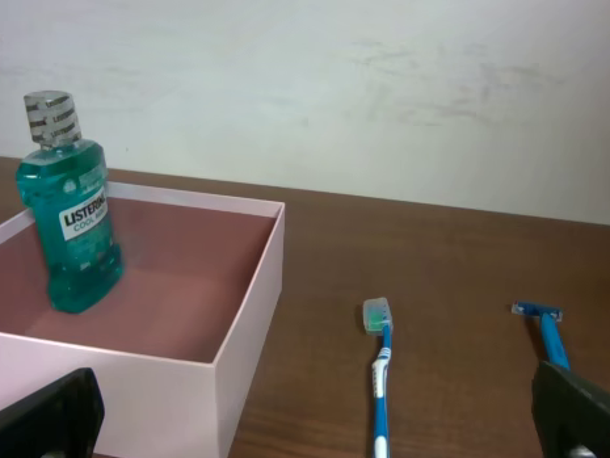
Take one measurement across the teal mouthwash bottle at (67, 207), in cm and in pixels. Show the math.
Actual size ≈ 17.6 cm
Opposite edges: (46, 91), (86, 307)
Size in the image = √((86 − 46)² + (307 − 91)²) = 220 px
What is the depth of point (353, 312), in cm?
39.0
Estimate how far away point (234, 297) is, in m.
0.398
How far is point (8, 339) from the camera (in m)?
0.209
